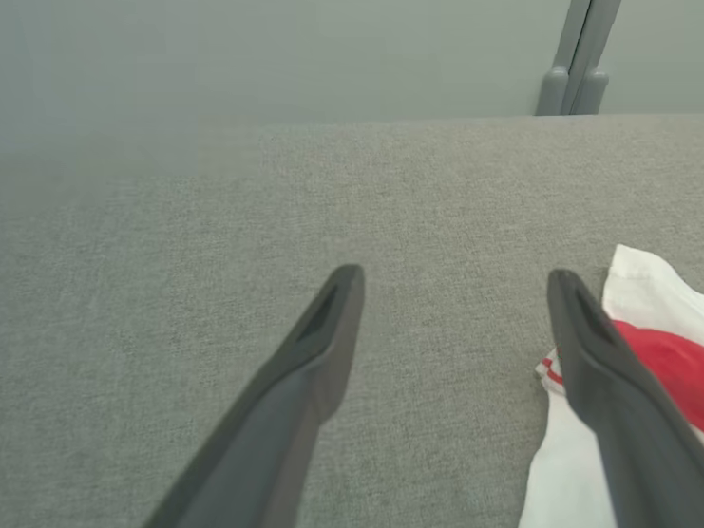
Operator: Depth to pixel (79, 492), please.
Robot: 194 mm
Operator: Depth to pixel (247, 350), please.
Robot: 224 mm
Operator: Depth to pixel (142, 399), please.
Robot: 215 mm
